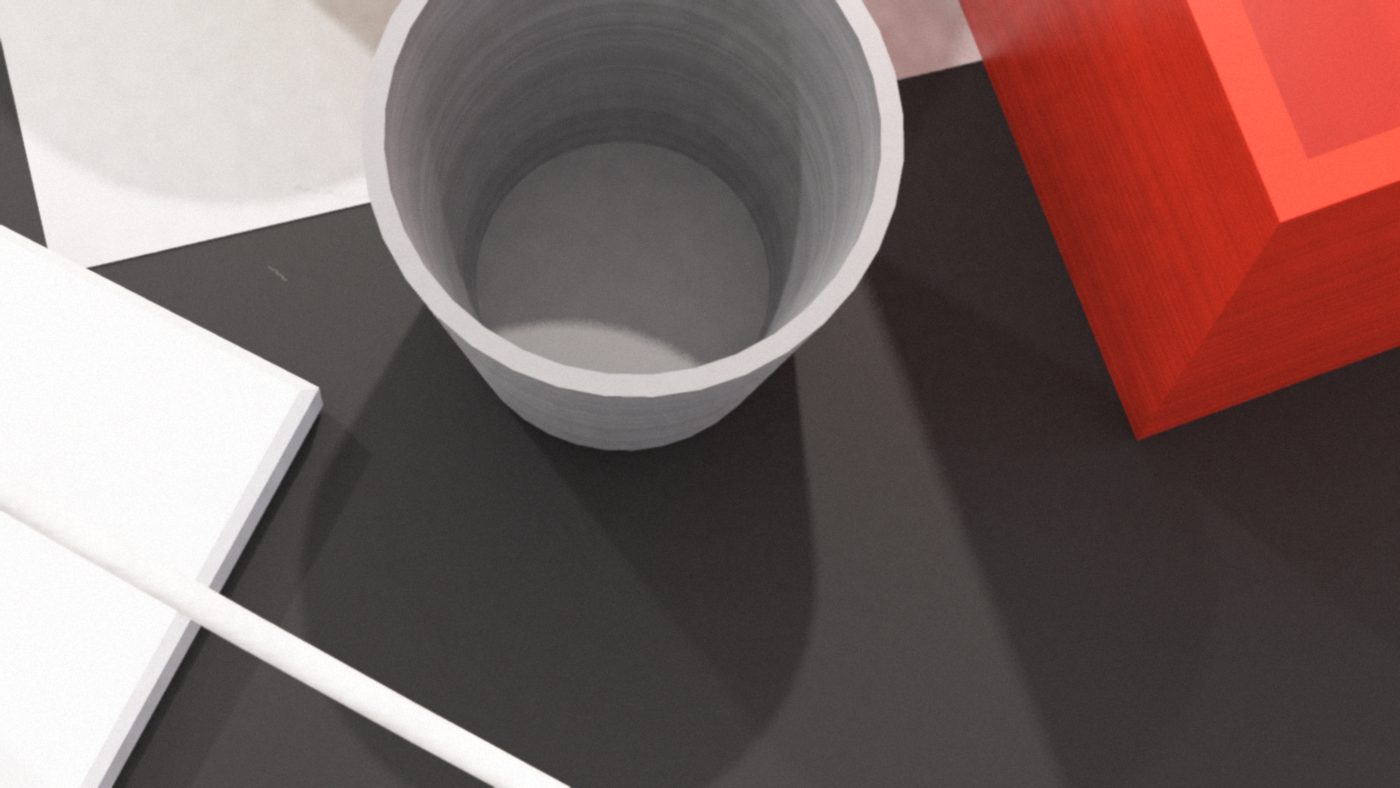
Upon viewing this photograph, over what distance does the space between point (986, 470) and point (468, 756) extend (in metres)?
0.198

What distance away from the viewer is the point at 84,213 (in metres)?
0.598

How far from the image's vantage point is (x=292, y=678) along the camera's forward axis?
58.3cm

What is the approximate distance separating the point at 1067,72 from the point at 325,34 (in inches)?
4.75

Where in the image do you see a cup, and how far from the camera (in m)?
(631, 193), 0.598 m

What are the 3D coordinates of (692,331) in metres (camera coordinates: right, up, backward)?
(-0.001, 0.009, -0.593)

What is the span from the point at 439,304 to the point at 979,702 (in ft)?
0.392

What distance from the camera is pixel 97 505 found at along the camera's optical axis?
1.879 feet

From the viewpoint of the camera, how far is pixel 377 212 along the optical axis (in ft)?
1.695

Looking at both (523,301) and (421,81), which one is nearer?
(421,81)

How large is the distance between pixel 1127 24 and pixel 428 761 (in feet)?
0.509

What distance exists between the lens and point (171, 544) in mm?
572

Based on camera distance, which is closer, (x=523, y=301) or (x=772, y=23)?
(x=772, y=23)

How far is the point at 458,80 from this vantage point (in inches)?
21.69

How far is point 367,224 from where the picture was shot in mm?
600

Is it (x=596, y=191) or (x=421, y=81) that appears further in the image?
(x=596, y=191)

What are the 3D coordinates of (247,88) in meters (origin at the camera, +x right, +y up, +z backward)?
(-0.070, 0.047, -0.604)

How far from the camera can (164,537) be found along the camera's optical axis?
572mm
